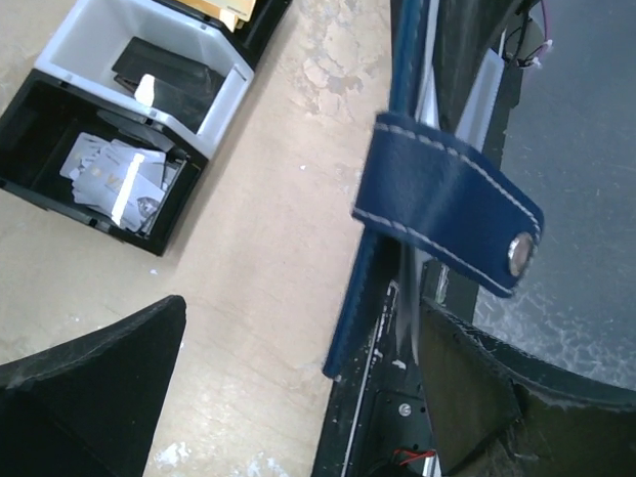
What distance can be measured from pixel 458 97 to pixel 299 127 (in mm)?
419

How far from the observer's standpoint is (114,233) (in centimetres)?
37.4

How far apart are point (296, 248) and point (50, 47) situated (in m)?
0.323

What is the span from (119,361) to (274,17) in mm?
491

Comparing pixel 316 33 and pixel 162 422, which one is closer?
pixel 162 422

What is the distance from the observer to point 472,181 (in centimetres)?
7.3

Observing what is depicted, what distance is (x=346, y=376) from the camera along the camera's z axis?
1.486 ft

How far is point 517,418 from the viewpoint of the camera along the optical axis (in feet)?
0.234

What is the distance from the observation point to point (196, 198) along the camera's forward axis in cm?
46.5

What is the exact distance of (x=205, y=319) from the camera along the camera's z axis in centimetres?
44.2

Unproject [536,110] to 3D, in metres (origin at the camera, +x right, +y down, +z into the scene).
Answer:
(0.303, -0.179, 0.547)

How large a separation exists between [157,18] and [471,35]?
44.2cm

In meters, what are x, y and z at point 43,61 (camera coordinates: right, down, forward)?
(-0.270, -0.174, 0.390)

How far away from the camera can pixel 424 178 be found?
72 millimetres

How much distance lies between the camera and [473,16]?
3.52 inches

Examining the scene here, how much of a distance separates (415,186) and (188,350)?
41.5cm

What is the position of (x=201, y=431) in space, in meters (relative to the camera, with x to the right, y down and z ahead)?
(-0.124, 0.205, 0.420)

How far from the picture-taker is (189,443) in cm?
41.6

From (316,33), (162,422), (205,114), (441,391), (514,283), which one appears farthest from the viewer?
(316,33)

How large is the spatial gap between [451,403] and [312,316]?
1.181ft

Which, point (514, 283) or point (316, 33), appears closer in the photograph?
point (514, 283)

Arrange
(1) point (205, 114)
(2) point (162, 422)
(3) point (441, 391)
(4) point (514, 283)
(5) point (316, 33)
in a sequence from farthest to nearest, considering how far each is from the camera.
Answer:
(5) point (316, 33) > (1) point (205, 114) > (2) point (162, 422) > (3) point (441, 391) > (4) point (514, 283)

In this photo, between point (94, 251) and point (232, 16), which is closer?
point (94, 251)
